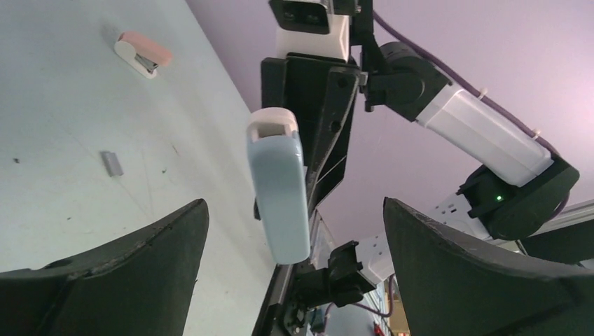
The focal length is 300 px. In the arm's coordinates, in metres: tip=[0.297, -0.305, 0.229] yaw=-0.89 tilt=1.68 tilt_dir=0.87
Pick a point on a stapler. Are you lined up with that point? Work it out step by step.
Stapler: pixel (275, 152)
Spot straight below the gripper: (37, 318)
Gap right in the picture ≈ -0.023 m (measured parallel to the ground, though from here the point appears right of the landing spot)
Gap up in the picture ≈ 0.016 m
Picture right, in the arm's axes = (cos(yaw), sin(yaw)) = (cos(-0.89), sin(-0.89)) = (0.629, -0.777)
Picture up, in the arm's axes = (-sin(yaw), cos(yaw)) = (0.777, 0.629)
Move = gap right × picture right + gap up × picture up = -0.023 × (0.629, -0.777) + 0.016 × (0.777, 0.629) = (-0.002, 0.028) m
New position = tip + move = (0.297, -0.305) + (-0.002, 0.028) = (0.295, -0.277) m
Distance to move = √((-0.002)² + 0.028²) = 0.028 m
Lined up (within 0.02 m)? 0.028 ≥ 0.02, so no
